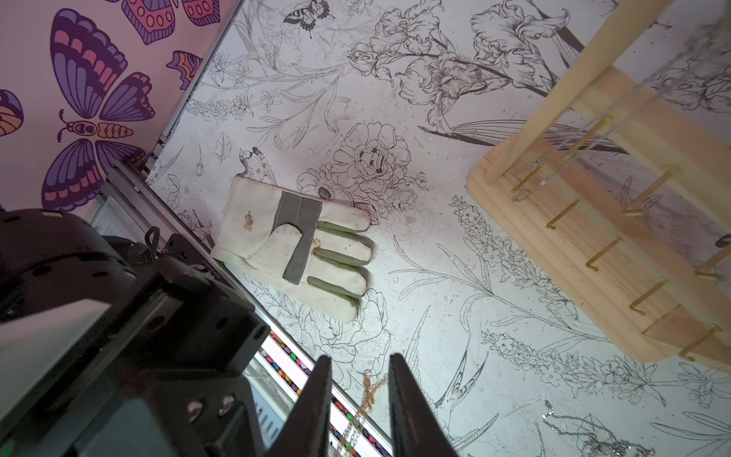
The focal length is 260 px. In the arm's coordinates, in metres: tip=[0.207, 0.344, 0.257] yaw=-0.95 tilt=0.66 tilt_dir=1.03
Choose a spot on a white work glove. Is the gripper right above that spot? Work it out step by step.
White work glove: pixel (288, 238)
Where the gripper would land: (417, 293)
Gap right in the image ≈ -0.185 m
Gap up in the image ≈ 0.068 m
Image right, in the arm's axes = (cos(yaw), sin(yaw)) = (cos(-0.95), sin(-0.95)) = (0.582, -0.813)
Image up, in the arm's axes = (-sin(yaw), cos(yaw)) = (0.813, 0.582)
Move = gap right × image right + gap up × image up = -0.185 × (0.582, -0.813) + 0.068 × (0.813, 0.582) = (-0.052, 0.190) m
Target = tip + move = (0.207, 0.344) + (-0.052, 0.190) = (0.155, 0.534) m
Distance to move = √((-0.052)² + 0.190²) = 0.197 m
Lined up (within 0.02 m)? 0.197 ≥ 0.02, so no
